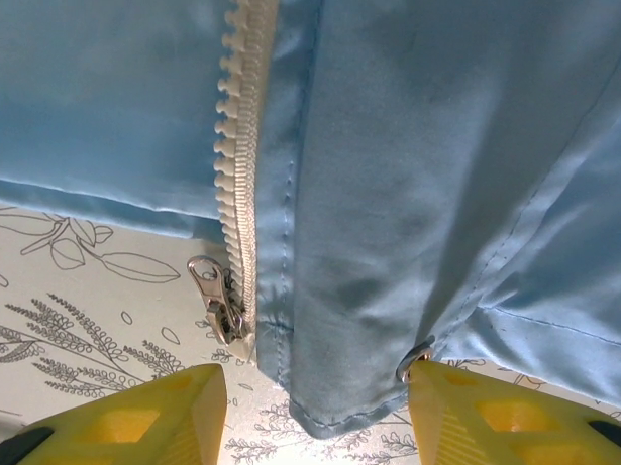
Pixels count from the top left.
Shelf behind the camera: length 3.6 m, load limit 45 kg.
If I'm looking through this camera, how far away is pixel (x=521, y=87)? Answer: Close to 0.062 meters.
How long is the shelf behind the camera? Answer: The shelf is 3.6 m long.
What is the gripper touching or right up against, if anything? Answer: The lower edge of the blue fabric, by a metal ring
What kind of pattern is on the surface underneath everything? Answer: Line drawings of leaves and plants
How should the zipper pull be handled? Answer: Grip the metal tab and pull gently, keeping fabric clear
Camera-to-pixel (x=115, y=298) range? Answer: About 0.110 meters.
